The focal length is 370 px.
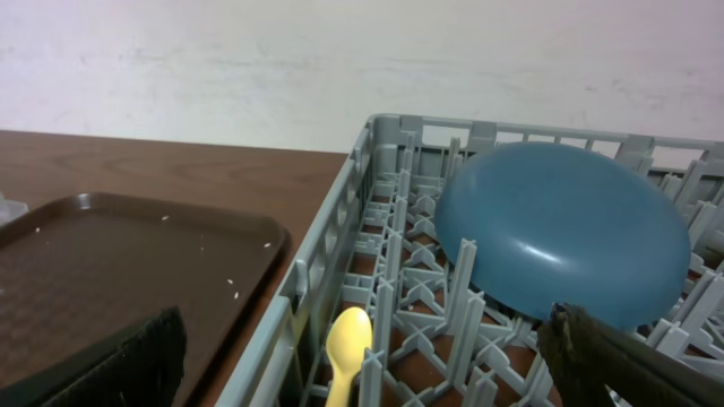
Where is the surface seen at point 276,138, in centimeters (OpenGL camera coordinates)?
(-13.8, 10.7, -61.7)

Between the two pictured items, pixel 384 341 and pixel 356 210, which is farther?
pixel 356 210

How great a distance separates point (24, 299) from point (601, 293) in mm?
456

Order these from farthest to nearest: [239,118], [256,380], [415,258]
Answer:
[239,118] → [415,258] → [256,380]

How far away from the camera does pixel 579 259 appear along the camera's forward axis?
0.797ft

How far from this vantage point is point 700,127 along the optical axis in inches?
20.52

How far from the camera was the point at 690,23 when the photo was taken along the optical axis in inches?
18.25

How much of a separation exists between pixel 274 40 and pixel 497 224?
437 mm

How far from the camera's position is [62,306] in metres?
0.310

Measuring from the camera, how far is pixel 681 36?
472 millimetres

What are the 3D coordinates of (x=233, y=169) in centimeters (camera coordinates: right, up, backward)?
(-19.0, 5.0, -55.7)

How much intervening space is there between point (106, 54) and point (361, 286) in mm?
571

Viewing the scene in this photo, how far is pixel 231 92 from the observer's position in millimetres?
589

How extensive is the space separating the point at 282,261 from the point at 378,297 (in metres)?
0.180

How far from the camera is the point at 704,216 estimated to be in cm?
33.3

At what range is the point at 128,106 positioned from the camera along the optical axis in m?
0.624

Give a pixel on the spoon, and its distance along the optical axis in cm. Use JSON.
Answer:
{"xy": [345, 351], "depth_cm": 25.0}

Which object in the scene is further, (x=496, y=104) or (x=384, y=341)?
(x=496, y=104)
